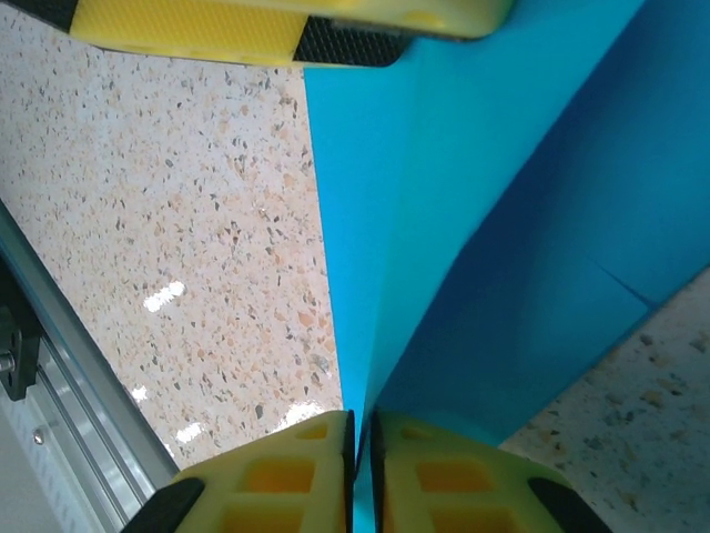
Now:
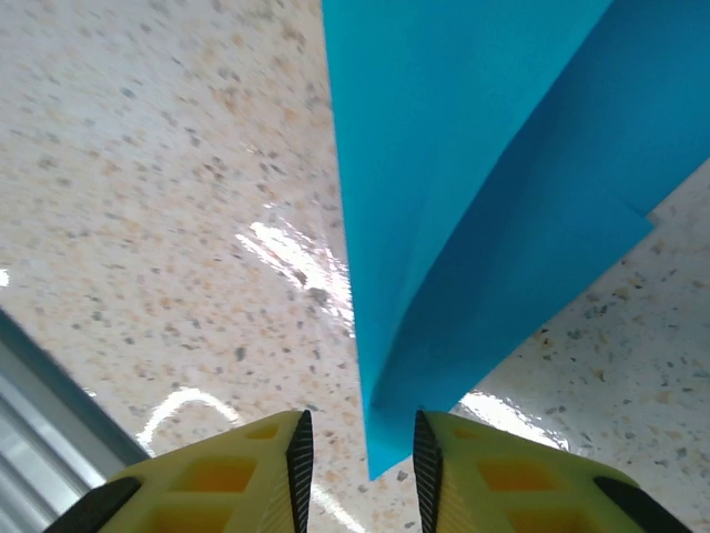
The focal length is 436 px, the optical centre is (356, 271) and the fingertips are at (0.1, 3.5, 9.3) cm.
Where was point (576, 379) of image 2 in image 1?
[599, 500]
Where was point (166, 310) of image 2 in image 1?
[202, 361]
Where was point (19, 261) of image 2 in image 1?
[105, 307]
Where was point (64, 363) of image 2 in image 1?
[135, 399]
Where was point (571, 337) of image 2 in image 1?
[589, 445]
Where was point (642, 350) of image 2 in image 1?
[688, 478]
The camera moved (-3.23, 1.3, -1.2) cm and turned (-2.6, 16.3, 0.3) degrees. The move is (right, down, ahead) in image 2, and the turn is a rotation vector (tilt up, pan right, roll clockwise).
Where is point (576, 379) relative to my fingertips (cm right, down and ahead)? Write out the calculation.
Same point in image 1: (599, 500)
Lens distortion: small
Corrected for the turn = (599, 500) rotated by (2.6, -16.3, -0.3) degrees = (453, 453)
Shift in x = 453 - 576 = -123 px
Pixels from centre = 453 - 356 = 97 px
Depth = (focal length * move right - pixels from centre * move ahead) / shift = (436 * (-3.23) - 97 * (-1.2)) / (-123) = (-1408.28 - (-116.4)) / (-123) = -1291.88 / (-123) = 10.5 cm
Right of the camera = (x - centre x) * depth / focal length = (576 - 356) * 10.5 / 436 = 5.3 cm
Down from the camera = (y - centre y) * depth / focal length = (379 - 271) * 10.5 / 436 = 2.6 cm
From the fingertips = (right, down, depth) - fingertips = (5.3, 2.6, 10.5) - (0.1, 3.5, 9.3) = (5.2, -0.9, 1.2) cm
Between the fingers? no
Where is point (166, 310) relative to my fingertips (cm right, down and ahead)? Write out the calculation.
Same point in image 1: (202, 361)
Lens distortion: small
Corrected for the turn = (202, 361) rotated by (2.6, -16.3, -0.3) degrees = (45, 354)
Shift in x = 45 - 166 = -121 px
Pixels from centre = 45 - 356 = -311 px
Depth = (focal length * move right - pixels from centre * move ahead) / shift = (436 * (-3.23) - (-311) * (-1.2)) / (-121) = (-1408.28 - 373.2) / (-121) = -1781.48 / (-121) = 14.7 cm
Right of the camera = (x - centre x) * depth / focal length = (166 - 356) * 14.7 / 436 = -6.4 cm
Down from the camera = (y - centre y) * depth / focal length = (310 - 271) * 14.7 / 436 = 1.3 cm
From the fingertips = (right, down, depth) - fingertips = (-6.4, 1.3, 14.7) - (0.1, 3.5, 9.3) = (-6.5, -2.2, 5.4) cm
Between the fingers? no
